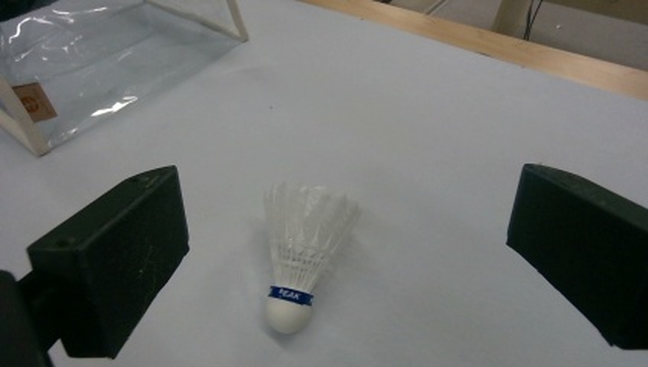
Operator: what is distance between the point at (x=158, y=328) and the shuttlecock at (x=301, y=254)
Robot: ~10 cm.
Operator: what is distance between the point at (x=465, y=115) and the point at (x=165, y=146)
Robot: ~27 cm.
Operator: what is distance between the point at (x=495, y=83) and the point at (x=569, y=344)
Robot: ~25 cm.
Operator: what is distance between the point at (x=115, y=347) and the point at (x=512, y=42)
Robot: ~51 cm.
